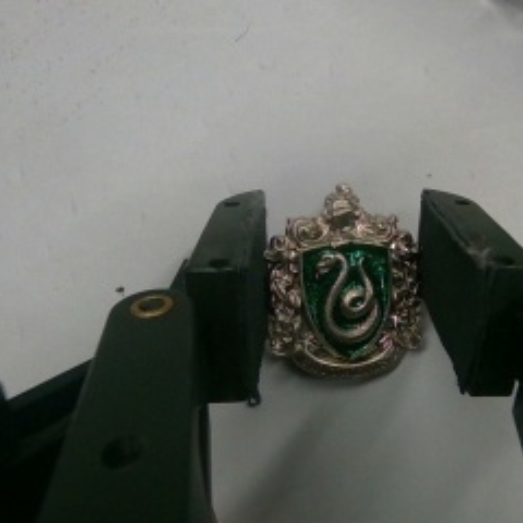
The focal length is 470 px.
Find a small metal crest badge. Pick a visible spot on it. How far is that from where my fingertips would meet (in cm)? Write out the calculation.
Where the fingertips would meet: at (339, 241), depth ≈ 10.8 cm
Small metal crest badge: at (345, 317), depth ≈ 9.0 cm
Ahead = object depth - fingertip depth = 9.0 - 10.8 = -1.8 cm
Right of the fingertips ≈ 0.0 cm
Down from the fingertips ≈ 1.5 cm
Distance = √(ahead² + right² + down²) = √((-1.8)² + 0.0² + 1.5²) = 2.3 cm
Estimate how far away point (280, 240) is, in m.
0.095
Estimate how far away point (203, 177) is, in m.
0.118
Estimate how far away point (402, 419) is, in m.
0.098
